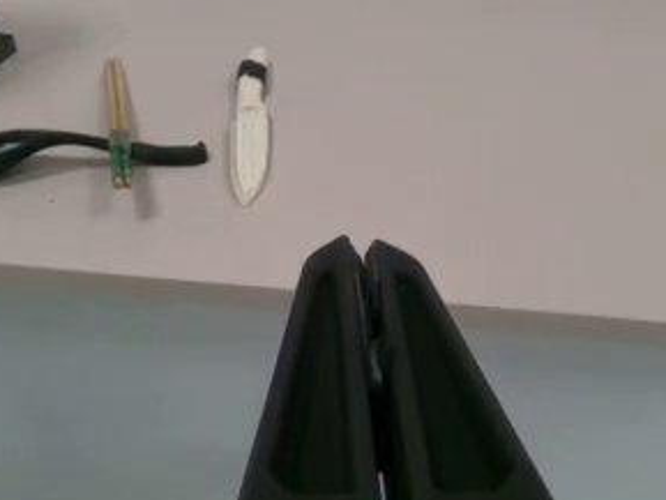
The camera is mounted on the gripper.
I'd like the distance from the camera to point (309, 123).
22.1in from the camera.

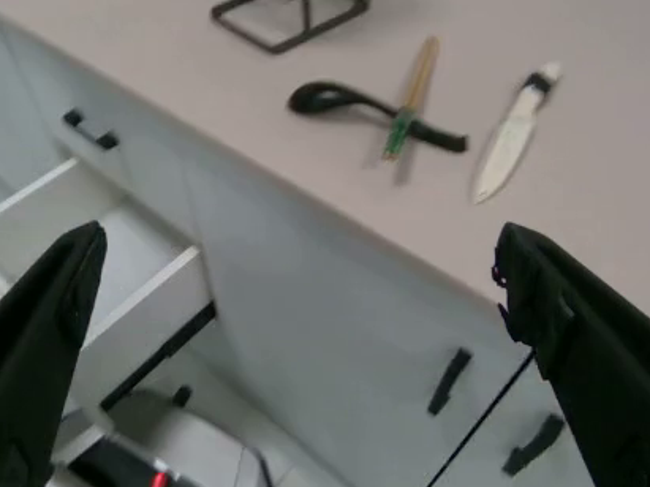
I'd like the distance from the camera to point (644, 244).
16.0in from the camera.

